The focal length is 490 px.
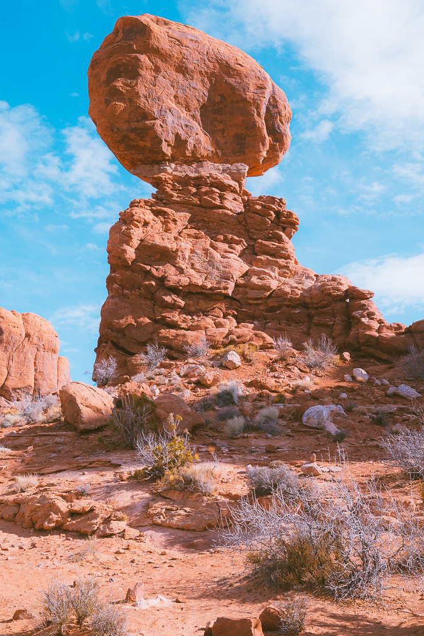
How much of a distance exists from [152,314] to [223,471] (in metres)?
9.72

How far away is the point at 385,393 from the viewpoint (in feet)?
48.0

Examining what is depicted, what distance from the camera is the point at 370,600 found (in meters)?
4.90

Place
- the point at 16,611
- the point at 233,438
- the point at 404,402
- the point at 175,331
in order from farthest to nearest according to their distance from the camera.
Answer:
1. the point at 175,331
2. the point at 404,402
3. the point at 233,438
4. the point at 16,611

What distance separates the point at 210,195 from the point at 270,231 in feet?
9.73

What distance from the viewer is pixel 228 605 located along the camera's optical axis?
517 cm

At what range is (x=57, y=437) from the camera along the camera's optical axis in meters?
12.2

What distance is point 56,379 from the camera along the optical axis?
1879 centimetres

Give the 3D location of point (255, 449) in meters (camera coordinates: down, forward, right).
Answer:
(2.80, 10.68, 0.93)

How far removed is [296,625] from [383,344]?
13998mm

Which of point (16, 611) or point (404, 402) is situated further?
point (404, 402)

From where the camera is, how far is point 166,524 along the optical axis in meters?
7.78

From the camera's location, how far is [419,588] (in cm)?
505

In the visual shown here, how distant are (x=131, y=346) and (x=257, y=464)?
935 cm

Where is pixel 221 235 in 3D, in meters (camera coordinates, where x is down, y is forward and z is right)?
(-3.45, 20.08, 0.40)

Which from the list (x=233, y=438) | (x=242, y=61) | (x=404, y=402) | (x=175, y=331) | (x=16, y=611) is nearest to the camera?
(x=16, y=611)

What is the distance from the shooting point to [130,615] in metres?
4.83

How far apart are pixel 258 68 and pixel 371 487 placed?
2077cm

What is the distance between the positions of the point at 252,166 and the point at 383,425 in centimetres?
1421

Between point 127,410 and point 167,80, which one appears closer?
point 127,410

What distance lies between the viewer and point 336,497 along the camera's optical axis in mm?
6836

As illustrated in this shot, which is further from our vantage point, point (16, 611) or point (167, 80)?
point (167, 80)

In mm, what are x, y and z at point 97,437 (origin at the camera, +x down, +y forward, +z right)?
(2879, 11932, -2780)
